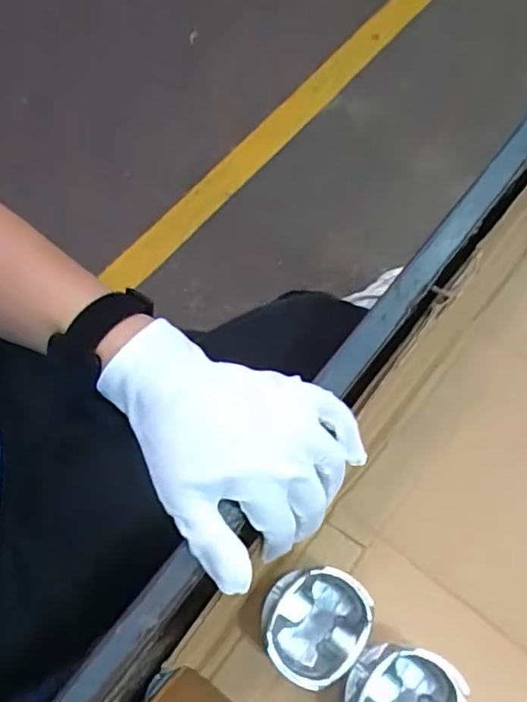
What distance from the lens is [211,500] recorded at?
32.0 centimetres

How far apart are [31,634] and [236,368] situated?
246mm

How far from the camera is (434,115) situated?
134.8 cm

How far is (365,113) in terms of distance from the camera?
1.407 metres

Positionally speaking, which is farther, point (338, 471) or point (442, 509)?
point (442, 509)

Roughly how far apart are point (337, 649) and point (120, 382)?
23.5 centimetres

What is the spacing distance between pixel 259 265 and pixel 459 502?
2.686 feet

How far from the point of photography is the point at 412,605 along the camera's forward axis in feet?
1.460

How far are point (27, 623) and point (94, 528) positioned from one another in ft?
0.275

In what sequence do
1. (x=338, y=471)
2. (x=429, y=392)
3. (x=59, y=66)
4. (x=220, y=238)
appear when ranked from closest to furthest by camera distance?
(x=338, y=471) → (x=429, y=392) → (x=59, y=66) → (x=220, y=238)

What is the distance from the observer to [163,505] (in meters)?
0.318

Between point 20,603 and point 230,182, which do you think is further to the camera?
point 230,182

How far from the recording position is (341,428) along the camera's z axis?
1.172 ft

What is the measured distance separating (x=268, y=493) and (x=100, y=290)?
0.159 metres

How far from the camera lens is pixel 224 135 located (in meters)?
1.344

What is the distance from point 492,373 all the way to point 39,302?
14.57 inches

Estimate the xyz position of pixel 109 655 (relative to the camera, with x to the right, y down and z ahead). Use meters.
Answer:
(-0.087, 0.171, 0.308)

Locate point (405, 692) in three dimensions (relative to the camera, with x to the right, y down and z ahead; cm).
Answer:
(10.1, 24.4, 39.4)

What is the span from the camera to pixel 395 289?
40.5 centimetres

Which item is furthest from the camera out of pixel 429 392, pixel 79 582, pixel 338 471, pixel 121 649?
pixel 429 392

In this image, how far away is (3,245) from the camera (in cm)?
34.5

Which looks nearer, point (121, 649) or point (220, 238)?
point (121, 649)

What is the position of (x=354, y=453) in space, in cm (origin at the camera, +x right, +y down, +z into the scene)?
(5.8, 6.7, 36.4)
